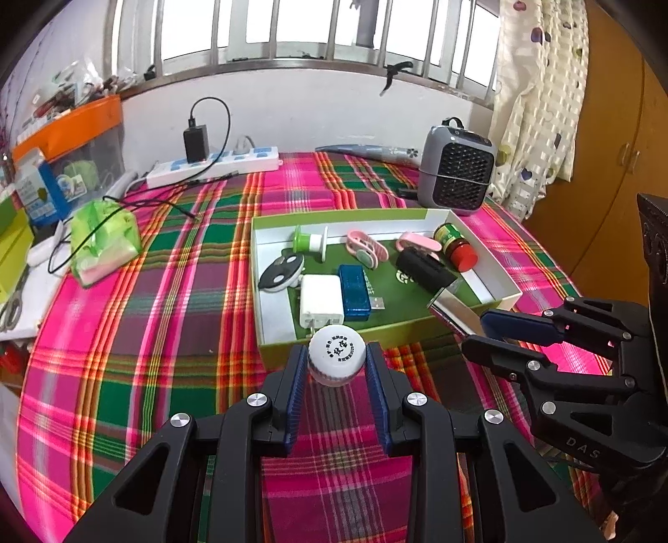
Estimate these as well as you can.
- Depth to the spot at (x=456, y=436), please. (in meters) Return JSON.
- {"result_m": 0.062}
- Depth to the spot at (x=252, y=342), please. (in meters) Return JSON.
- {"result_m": 0.184}
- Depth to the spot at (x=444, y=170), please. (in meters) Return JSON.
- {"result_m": 0.300}
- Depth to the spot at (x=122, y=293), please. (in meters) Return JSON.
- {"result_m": 0.200}
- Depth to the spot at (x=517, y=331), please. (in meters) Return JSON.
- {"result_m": 0.130}
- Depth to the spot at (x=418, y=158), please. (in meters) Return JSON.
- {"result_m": 0.460}
